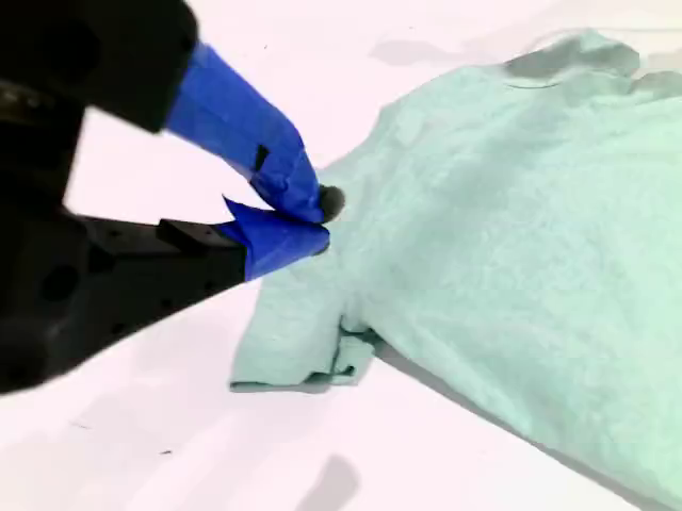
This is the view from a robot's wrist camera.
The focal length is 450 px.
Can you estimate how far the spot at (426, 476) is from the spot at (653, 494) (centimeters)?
~6.5cm
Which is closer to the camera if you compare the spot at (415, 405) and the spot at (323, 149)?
the spot at (415, 405)
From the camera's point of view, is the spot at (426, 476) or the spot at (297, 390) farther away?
the spot at (297, 390)
